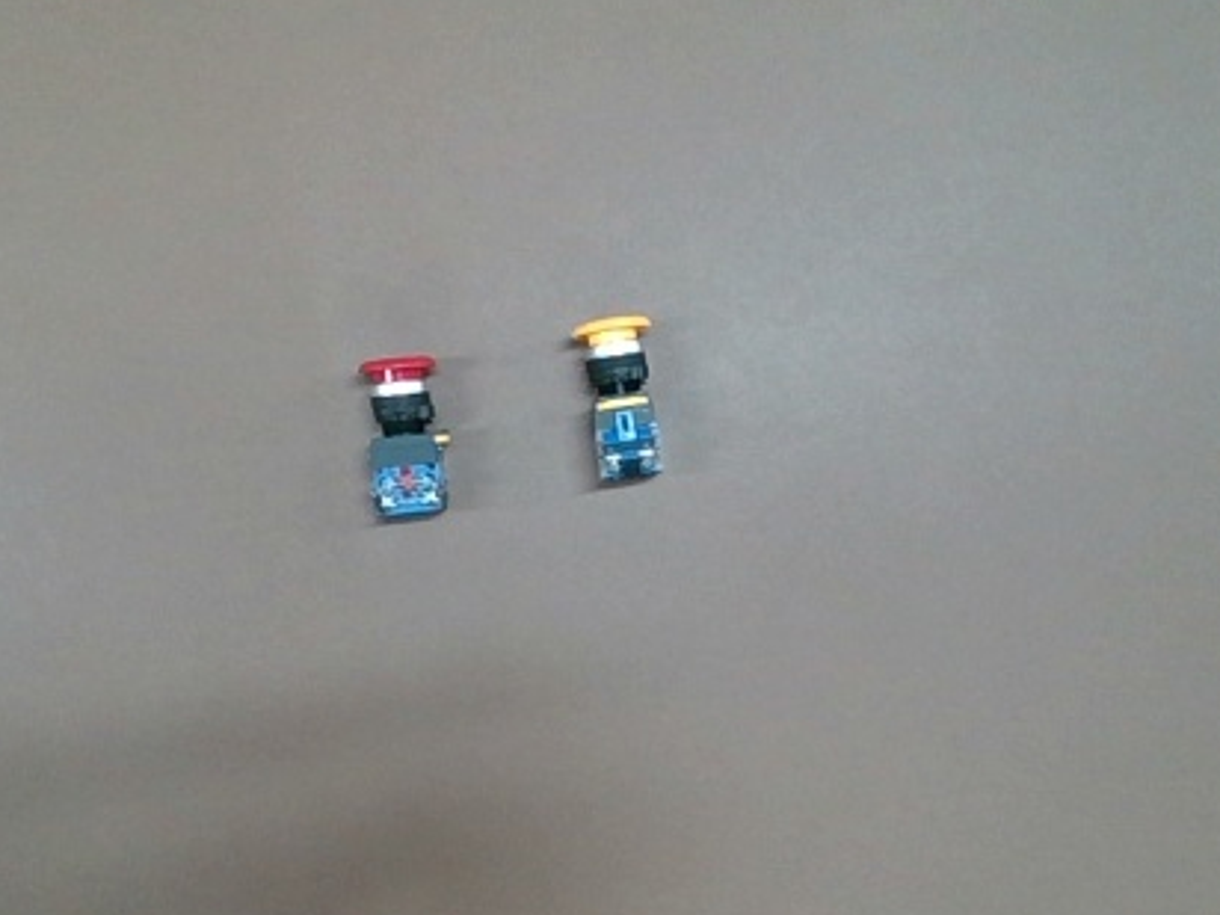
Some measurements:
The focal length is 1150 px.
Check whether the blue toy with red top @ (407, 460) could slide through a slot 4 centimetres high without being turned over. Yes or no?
Yes.

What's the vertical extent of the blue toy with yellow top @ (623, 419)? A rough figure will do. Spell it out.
Three centimetres.

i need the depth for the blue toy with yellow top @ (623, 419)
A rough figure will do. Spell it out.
Fifty-five centimetres.

